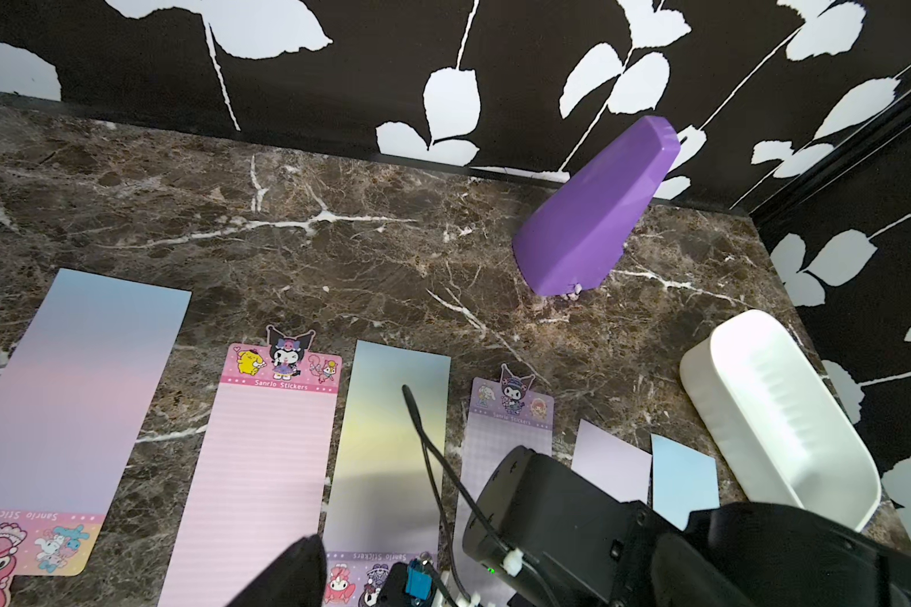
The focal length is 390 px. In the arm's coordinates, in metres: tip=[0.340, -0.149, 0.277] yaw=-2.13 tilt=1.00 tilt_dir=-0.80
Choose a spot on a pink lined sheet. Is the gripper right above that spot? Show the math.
Pink lined sheet: pixel (257, 487)
Where the gripper would land: (369, 555)
Gap right in the image: about -0.092 m
Gap up in the image: about 0.046 m
Image right, in the arm's axes = (cos(yaw), sin(yaw)) = (cos(-2.13), sin(-2.13)) = (-0.531, -0.848)
Image up, in the arm's axes = (-sin(yaw), cos(yaw)) = (0.848, -0.531)
Move = gap right * image right + gap up * image up = -0.092 * (-0.531, -0.848) + 0.046 * (0.848, -0.531) = (0.088, 0.054) m
New position = tip + move = (0.340, -0.149) + (0.088, 0.054) = (0.428, -0.095) m
Length of the move = sqrt(0.088^2 + 0.054^2) = 0.103 m
Lined up (within 0.02 m)? 0.103 >= 0.02, so no
